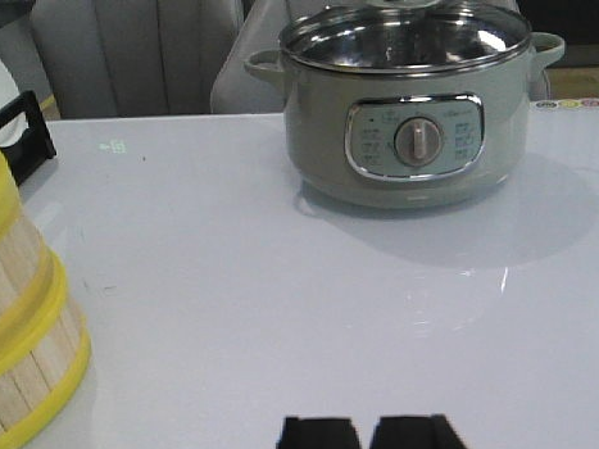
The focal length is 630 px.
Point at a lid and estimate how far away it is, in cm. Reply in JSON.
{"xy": [458, 35], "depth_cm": 60.8}
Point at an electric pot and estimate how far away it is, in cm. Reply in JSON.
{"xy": [407, 96], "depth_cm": 52.3}
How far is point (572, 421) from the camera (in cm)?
38.7
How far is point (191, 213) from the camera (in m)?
0.64
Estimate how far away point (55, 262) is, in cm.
45.0
